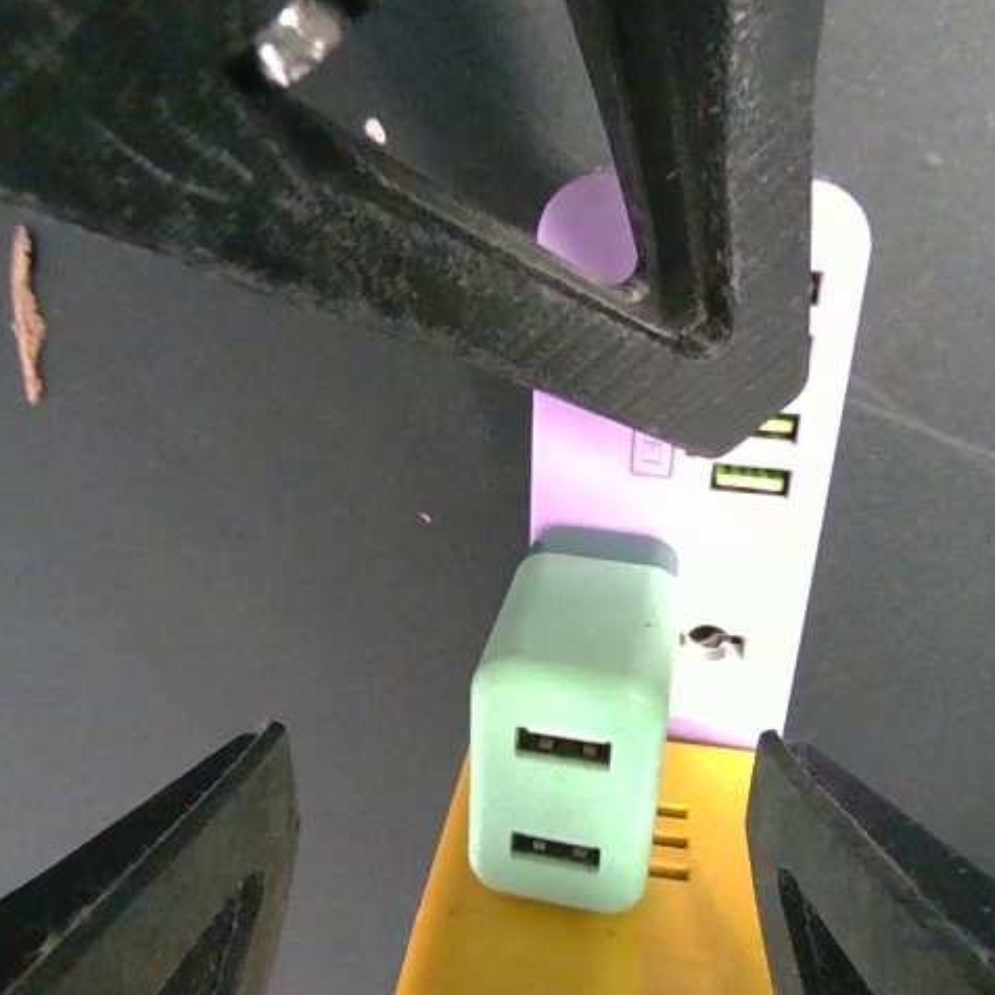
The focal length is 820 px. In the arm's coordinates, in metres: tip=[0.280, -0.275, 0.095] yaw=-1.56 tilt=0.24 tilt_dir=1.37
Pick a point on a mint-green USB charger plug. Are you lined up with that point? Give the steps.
Mint-green USB charger plug: pixel (569, 690)
Spot straight below the gripper: (542, 730)
Offset right in the image ≈ 0.003 m
Offset up in the image ≈ 0.006 m
Image right, in the arm's axes = (cos(yaw), sin(yaw)) = (cos(-1.56), sin(-1.56)) = (0.011, -1.000)
Image up, in the arm's axes = (-sin(yaw), cos(yaw)) = (1.000, 0.011)
Move = offset right × image right + offset up × image up = 0.003 × (0.011, -1.000) + 0.006 × (1.000, 0.011) = (0.006, -0.003) m
Target = tip + move = (0.280, -0.275) + (0.006, -0.003) = (0.286, -0.278) m
Distance to move = √(0.006² + (-0.003)²) = 0.007 m
Lined up (within 0.02 m)? 0.007 < 0.02, so yes
